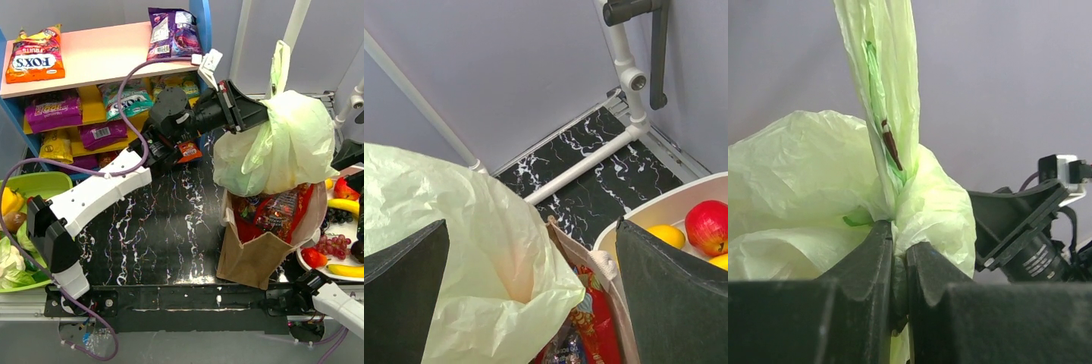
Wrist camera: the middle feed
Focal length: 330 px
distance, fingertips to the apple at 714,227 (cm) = 39.7
